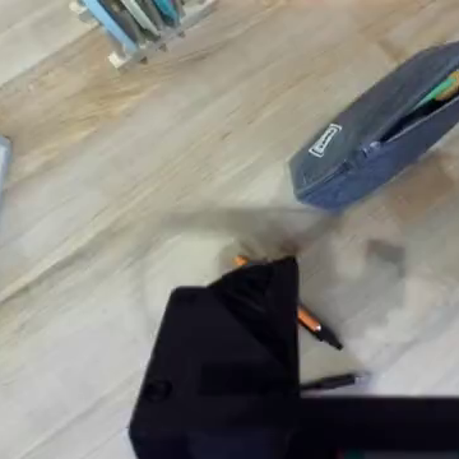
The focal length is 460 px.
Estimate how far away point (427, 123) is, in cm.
44.1
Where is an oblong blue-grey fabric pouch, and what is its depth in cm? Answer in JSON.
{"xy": [386, 129], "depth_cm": 41.7}
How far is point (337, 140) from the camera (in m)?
0.442
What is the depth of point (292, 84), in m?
0.508
